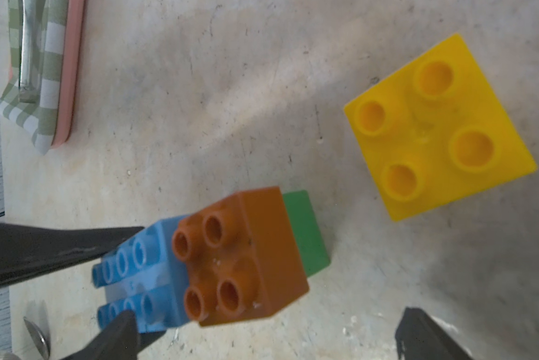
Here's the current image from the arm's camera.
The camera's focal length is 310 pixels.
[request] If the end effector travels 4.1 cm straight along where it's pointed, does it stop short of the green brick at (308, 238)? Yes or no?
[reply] no
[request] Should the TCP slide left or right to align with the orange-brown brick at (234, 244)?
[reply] left
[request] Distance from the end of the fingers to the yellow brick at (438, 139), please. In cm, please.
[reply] 6.7 cm
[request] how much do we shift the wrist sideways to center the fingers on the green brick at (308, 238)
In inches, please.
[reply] 0.5 in right
